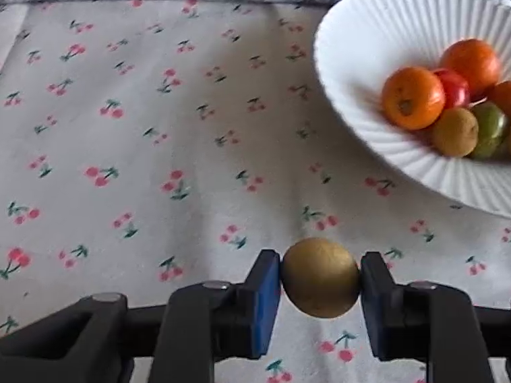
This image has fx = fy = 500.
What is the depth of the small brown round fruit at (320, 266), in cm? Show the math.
True span ≈ 2.3 cm
Edges: (320, 237), (320, 317)
Apparent span = 317 - 237 = 80 px
Depth = focal length · true span / apparent span = 500 · 2.3 / 80 = 14.4 cm
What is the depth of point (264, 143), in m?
0.28
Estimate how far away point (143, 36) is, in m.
0.33
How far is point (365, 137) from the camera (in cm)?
24.7
